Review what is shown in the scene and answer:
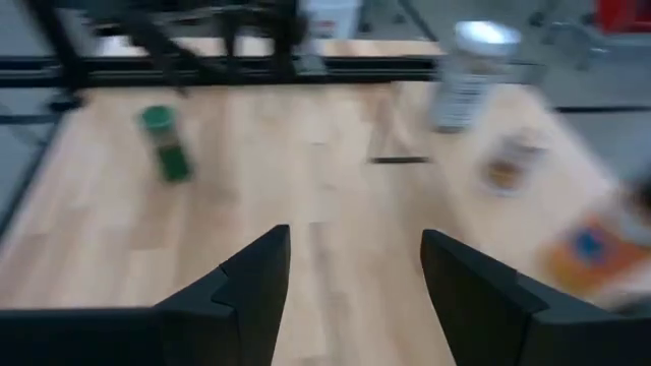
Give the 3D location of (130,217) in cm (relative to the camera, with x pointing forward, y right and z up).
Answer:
(43.0, -25.8, -4.1)

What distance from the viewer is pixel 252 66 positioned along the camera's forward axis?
647 millimetres

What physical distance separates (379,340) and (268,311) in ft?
1.074

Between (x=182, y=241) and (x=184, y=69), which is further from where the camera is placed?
(x=184, y=69)

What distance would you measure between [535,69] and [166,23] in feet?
9.072

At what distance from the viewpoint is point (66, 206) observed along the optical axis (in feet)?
1.404

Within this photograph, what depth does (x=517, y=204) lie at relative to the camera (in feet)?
1.037

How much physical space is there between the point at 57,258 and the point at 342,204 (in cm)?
35.7

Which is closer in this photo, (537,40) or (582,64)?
(582,64)

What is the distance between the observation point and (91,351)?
0.036 meters

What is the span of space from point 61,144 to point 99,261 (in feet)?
0.753

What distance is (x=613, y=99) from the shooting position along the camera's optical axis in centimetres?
228.7

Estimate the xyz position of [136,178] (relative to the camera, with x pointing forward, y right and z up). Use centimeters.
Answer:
(47.0, -27.3, 1.0)

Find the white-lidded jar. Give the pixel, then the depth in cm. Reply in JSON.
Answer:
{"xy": [468, 75], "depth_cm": 31.8}

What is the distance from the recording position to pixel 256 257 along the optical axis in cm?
8.0

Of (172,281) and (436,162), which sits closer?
(436,162)

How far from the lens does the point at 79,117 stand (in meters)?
0.536

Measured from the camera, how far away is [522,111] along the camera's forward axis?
0.422 m
